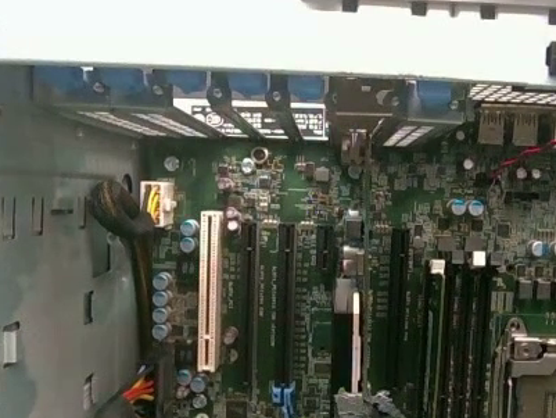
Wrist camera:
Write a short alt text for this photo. The inside of an open computer case, showing a green motherboard with expansion slots, memory slots and cables.
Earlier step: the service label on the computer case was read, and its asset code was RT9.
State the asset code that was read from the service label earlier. The asset code read earlier was RT9.
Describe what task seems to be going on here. Someone or something seems to be inspecting or servicing the inside of a desktop computer, though no action is visible.
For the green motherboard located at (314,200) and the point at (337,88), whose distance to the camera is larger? green motherboard located at (314,200)
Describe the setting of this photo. The view is inside an open grey metal computer case.
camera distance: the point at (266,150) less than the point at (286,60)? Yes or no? no
